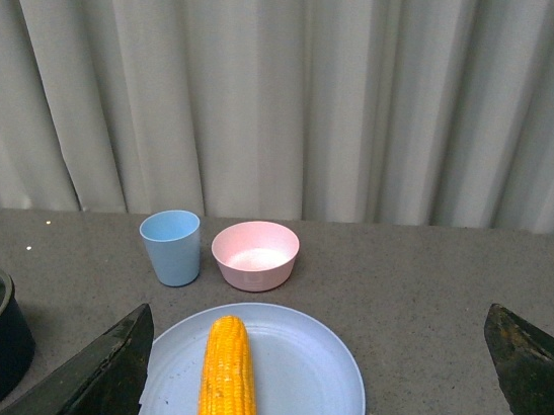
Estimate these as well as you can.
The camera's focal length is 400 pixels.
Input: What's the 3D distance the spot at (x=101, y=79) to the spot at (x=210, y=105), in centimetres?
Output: 17.3
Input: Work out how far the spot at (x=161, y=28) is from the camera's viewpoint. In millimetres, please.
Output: 555
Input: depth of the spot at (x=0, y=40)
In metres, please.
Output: 0.581
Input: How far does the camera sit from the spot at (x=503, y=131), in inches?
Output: 23.6
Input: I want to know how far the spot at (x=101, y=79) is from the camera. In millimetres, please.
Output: 625
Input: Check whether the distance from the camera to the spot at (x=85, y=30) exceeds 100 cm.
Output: No
